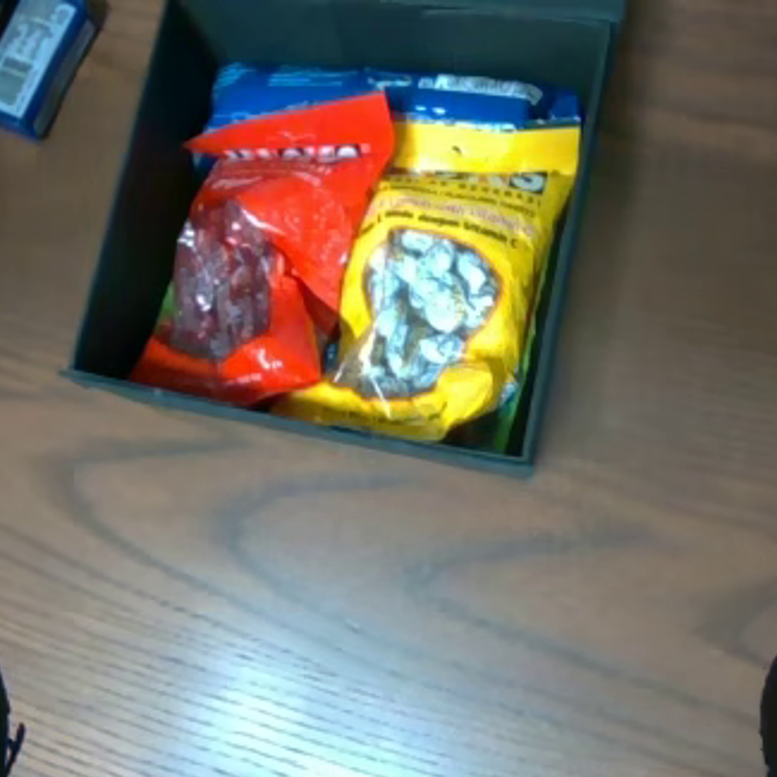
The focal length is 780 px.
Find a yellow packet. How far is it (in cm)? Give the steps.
Position in the image: (457, 230)
Opposite edges: (378, 430), (508, 132)
Size in pixels = sqrt((508 - 378)^2 + (430 - 132)^2) = 325 px
Physical size ≈ 14.2 cm
Distance from the camera = focal length * physical size / size in pixels = 780 * 14.2 / 325 = 34.1 cm
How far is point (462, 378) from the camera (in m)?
0.315
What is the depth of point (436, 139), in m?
0.344
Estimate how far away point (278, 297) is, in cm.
34.1
